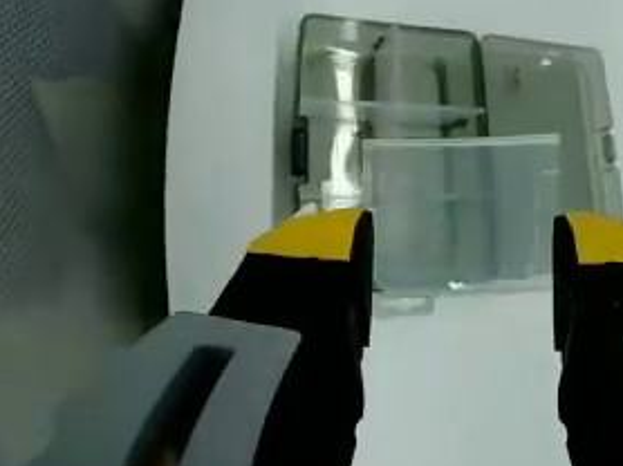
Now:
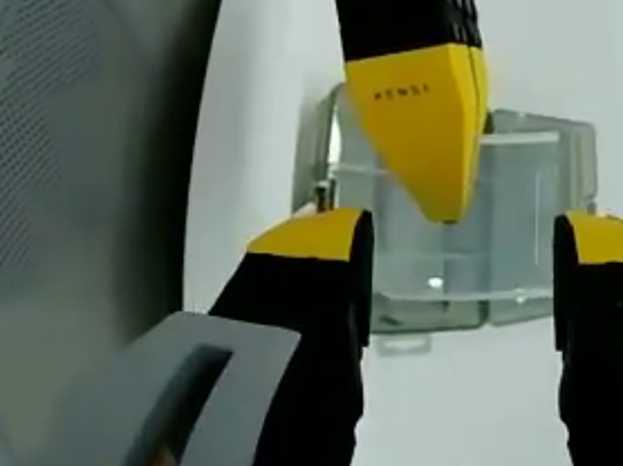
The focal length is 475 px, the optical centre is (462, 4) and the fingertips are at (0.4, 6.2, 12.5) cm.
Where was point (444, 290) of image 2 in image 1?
[447, 243]
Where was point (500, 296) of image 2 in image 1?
[507, 260]
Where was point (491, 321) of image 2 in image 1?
[499, 282]
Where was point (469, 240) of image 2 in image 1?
[472, 187]
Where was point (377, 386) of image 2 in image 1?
[377, 374]
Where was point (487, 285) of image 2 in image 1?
[494, 237]
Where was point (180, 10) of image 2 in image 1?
out of view
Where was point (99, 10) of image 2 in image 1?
out of view
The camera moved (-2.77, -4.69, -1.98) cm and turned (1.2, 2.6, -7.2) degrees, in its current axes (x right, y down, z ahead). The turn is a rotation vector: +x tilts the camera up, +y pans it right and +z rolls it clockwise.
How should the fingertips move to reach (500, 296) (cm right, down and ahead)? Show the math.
Same point in image 1: (507, 260)
Lens distortion: too large to triangulate
Estimated depth: about 29.6 cm
Right of the camera: about 2.8 cm
Down from the camera: about 21.2 cm
From the fingertips = (right, down, depth) - fingertips = (2.8, 21.2, 29.6) - (0.4, 6.2, 12.5) = (2.4, 15.0, 17.1) cm
Would closing now pinch that exact spot? no
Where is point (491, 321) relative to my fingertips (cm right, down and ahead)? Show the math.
Same point in image 1: (499, 282)
Lens distortion: too large to triangulate
Estimated depth: about 27.5 cm
Right of the camera: about 2.0 cm
Down from the camera: about 21.9 cm
From the fingertips = (right, down, depth) - fingertips = (2.0, 21.9, 27.5) - (0.4, 6.2, 12.5) = (1.6, 15.7, 15.0) cm
Would closing now pinch that exact spot? no
